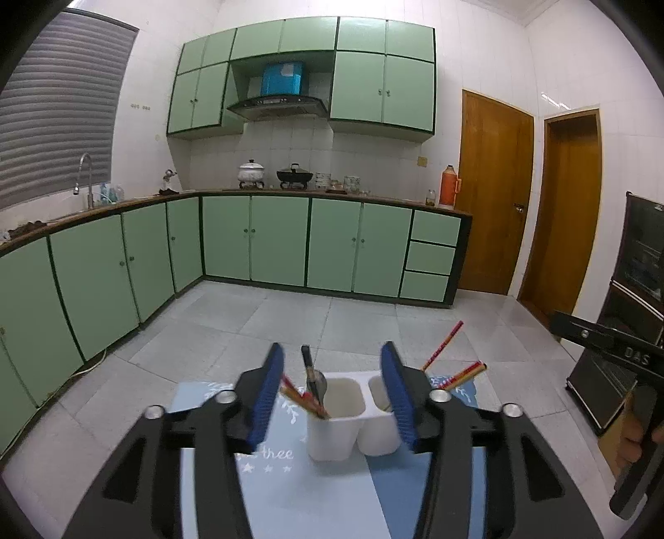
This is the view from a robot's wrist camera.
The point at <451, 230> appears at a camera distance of 170.4 cm.
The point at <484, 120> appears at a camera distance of 176.5 cm.
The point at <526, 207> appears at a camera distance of 202.2 cm.
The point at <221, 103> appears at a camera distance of 159.8 cm.
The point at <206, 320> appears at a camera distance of 151.2 cm.
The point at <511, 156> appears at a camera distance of 185.5 cm.
